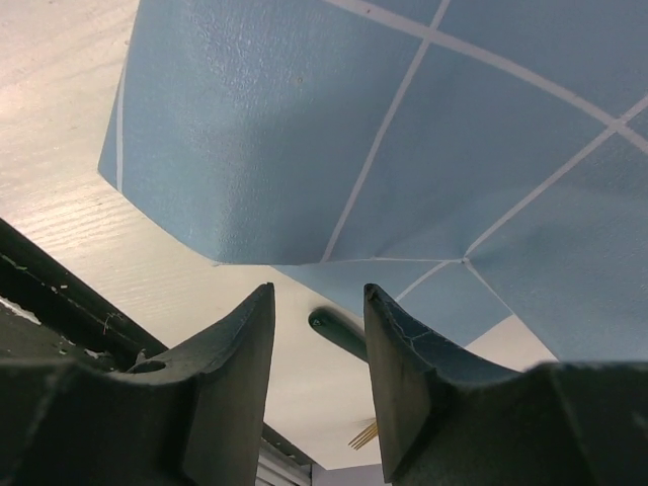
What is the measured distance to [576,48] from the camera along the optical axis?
0.392 ft

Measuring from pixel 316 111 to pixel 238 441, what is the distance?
94mm

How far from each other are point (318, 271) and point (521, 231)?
9.7cm

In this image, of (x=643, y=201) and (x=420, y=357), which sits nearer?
(x=420, y=357)

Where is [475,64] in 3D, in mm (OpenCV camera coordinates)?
(47, -56, 122)

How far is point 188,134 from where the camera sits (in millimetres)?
126

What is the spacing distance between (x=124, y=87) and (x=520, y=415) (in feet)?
0.434

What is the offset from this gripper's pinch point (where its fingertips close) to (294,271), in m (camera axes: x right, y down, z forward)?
(-0.013, -0.003, 0.045)

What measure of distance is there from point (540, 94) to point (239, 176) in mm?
104

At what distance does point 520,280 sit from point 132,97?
19.5 cm

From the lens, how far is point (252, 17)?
0.340 feet

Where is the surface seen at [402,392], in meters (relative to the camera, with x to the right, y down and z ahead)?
(0.015, 0.029, 0.077)

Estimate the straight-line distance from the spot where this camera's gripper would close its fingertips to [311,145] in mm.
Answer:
53

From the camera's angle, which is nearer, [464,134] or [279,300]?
[464,134]

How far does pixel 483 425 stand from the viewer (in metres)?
0.047

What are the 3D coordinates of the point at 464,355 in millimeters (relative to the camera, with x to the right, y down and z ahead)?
(29, 23, 82)

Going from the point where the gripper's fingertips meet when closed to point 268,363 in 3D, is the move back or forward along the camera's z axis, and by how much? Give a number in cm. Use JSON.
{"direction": "back", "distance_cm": 2.2}

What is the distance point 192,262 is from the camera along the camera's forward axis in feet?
0.615

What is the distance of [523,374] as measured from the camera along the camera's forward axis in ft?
0.124

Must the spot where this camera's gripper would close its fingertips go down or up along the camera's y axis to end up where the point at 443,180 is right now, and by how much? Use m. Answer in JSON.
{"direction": "up", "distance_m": 0.042}

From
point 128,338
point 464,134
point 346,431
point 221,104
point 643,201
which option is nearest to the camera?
point 221,104

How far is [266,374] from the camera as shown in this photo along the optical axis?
124mm

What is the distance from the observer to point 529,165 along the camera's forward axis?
0.499 ft

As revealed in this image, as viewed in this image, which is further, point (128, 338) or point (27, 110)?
point (128, 338)

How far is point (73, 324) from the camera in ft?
0.754

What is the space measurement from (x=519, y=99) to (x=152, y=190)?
0.131 meters

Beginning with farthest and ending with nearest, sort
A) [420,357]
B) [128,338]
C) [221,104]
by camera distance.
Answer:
[128,338]
[221,104]
[420,357]
